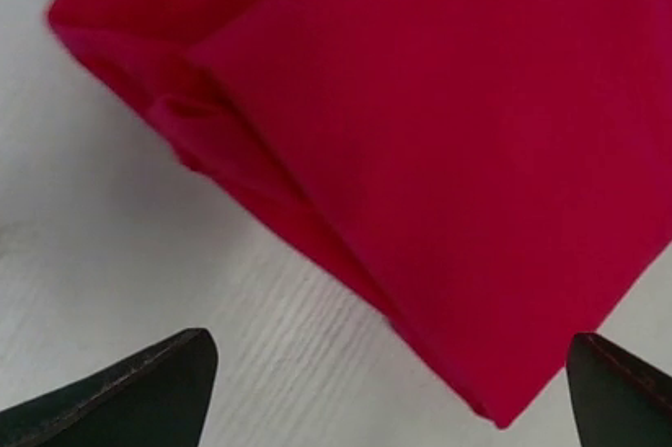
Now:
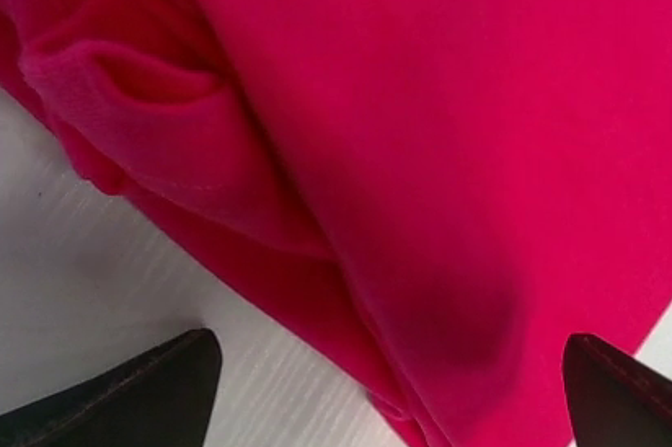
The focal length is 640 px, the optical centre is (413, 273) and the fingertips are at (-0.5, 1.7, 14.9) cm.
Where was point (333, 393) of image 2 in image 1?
[369, 323]
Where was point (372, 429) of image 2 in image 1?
[402, 354]
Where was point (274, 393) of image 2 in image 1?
[325, 316]
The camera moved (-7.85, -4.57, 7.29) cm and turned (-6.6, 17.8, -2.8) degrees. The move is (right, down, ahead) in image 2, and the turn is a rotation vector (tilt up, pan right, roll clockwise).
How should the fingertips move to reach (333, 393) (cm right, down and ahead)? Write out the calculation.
Same point in image 1: (369, 323)
Lens distortion: small
With the camera's turn undone = (369, 323) rotated by (6.6, -17.8, 2.8) degrees = (157, 242)
Disparity in x = 157 - 333 = -176 px
Pixels from centre = 157 - 413 = -256 px
Depth = (focal length * move right - pixels from centre * move ahead) / disparity = (640 * (-7.85) - (-256) * 7.29) / (-176) = (-5024 - (-1866.24)) / (-176) = -3157.76 / (-176) = 17.9 cm
Right of the camera = (x - centre x) * depth / focal length = (333 - 413) * 17.9 / 640 = -2.2 cm
Down from the camera = (y - centre y) * depth / focal length = (393 - 273) * 17.9 / 640 = 3.4 cm
Offset = (right, down, depth) - fingertips = (-2.2, 3.4, 17.9) - (-0.5, 1.7, 14.9) = (-1.7, 1.7, 3.0) cm
Would the fingertips close on that exact spot? no
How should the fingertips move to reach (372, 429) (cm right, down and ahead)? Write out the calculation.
Same point in image 1: (402, 354)
Lens distortion: small
With the camera's turn undone = (402, 354) rotated by (6.6, -17.8, 2.8) degrees = (194, 276)
Disparity in x = 194 - 372 = -178 px
Pixels from centre = 194 - 413 = -219 px
Depth = (focal length * move right - pixels from centre * move ahead) / disparity = (640 * (-7.85) - (-219) * 7.29) / (-178) = (-5024 - (-1596.51)) / (-178) = -3427.49 / (-178) = 19.3 cm
Right of the camera = (x - centre x) * depth / focal length = (372 - 413) * 19.3 / 640 = -1.2 cm
Down from the camera = (y - centre y) * depth / focal length = (429 - 273) * 19.3 / 640 = 4.7 cm
Offset = (right, down, depth) - fingertips = (-1.2, 4.7, 19.3) - (-0.5, 1.7, 14.9) = (-0.7, 3.0, 4.4) cm
Would the fingertips close on that exact spot? no
